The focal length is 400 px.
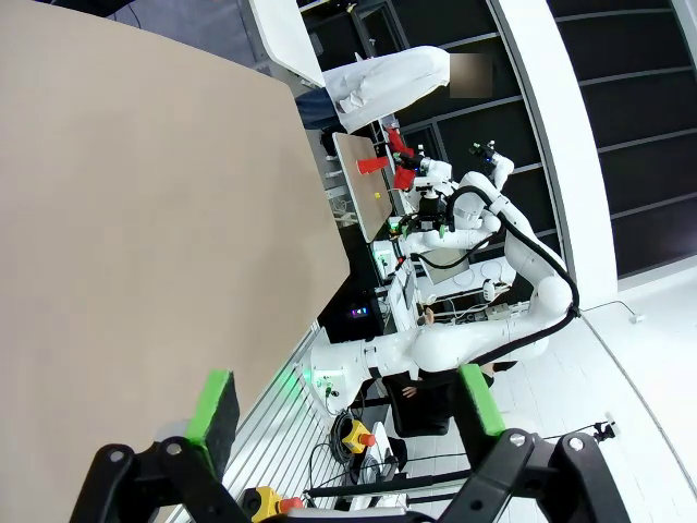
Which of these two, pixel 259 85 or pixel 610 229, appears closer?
pixel 259 85

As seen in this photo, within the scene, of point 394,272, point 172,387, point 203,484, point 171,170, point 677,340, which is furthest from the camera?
point 677,340

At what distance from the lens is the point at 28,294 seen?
0.258 metres

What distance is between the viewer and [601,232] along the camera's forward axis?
12.563ft

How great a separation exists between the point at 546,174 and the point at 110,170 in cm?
438.7

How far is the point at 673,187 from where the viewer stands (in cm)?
348.9

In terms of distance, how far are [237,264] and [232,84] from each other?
38.7 cm

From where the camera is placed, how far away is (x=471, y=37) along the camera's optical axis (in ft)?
11.783

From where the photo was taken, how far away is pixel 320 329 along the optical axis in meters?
1.182

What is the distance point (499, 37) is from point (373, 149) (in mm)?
2470

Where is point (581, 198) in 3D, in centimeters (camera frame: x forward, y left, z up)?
(376.2, -255.5, 75.3)

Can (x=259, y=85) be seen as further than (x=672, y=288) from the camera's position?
No

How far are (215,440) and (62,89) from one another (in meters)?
0.418

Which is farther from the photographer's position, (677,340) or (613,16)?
(613,16)

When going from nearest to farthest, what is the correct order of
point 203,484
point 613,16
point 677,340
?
point 203,484 < point 677,340 < point 613,16

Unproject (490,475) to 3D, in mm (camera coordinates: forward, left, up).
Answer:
(88, -37, -54)

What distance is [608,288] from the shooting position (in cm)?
401.1

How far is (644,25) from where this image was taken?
2.941 metres

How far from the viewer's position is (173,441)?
94mm

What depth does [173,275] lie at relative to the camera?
454 millimetres

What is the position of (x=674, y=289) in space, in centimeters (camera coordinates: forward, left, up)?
(340.7, -374.1, -24.6)

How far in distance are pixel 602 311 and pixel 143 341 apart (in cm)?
466.0

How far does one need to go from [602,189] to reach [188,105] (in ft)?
14.501
